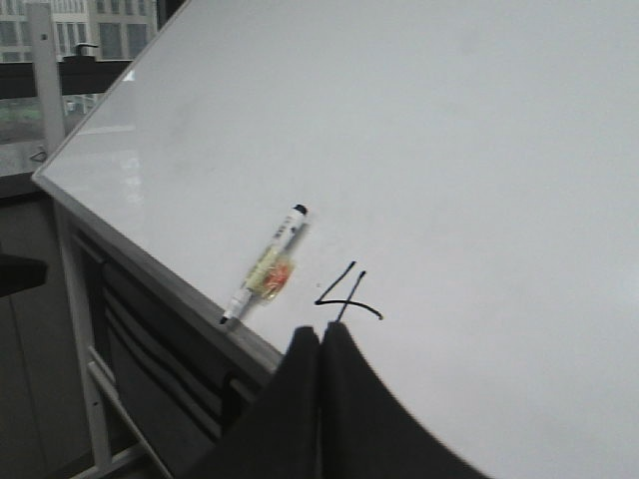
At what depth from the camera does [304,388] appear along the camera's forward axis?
0.08m

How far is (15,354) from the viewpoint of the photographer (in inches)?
41.07

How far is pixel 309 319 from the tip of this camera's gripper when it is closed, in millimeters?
306

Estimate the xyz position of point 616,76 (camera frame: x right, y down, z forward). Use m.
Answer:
(0.226, -0.118, 0.380)

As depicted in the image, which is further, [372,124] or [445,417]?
[372,124]

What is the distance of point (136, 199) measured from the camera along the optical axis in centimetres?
68.0

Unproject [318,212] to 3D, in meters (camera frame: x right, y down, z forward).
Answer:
(-0.005, -0.017, 0.482)

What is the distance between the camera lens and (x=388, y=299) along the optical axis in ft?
1.28

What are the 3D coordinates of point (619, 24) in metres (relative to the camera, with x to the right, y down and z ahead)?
(0.242, -0.168, 0.403)

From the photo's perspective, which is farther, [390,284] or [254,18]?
[254,18]

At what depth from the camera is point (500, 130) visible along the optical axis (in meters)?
0.41

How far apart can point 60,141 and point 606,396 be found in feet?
2.98

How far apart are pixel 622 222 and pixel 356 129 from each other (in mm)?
267

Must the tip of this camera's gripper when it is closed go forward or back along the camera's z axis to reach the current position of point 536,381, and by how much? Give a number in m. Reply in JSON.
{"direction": "forward", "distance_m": 0.187}

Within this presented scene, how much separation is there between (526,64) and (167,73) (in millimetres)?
613

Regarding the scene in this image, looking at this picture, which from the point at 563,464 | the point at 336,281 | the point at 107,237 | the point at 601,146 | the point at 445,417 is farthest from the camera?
the point at 107,237

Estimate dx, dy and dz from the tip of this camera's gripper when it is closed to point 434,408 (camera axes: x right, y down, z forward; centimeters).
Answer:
(7.4, 8.8, 21.1)

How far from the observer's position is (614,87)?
37.7 centimetres

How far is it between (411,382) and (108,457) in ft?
3.98

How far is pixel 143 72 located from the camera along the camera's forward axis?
89.8 cm

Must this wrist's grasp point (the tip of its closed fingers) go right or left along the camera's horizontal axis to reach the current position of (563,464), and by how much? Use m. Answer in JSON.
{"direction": "right", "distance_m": 0.134}

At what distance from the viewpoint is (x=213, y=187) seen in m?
0.60

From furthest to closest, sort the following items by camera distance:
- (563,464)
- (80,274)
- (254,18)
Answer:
(80,274)
(254,18)
(563,464)

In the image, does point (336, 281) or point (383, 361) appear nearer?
point (383, 361)

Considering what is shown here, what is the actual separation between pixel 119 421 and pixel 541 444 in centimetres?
123.8

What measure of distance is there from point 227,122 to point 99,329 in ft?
2.01

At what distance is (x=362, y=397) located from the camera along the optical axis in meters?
0.08
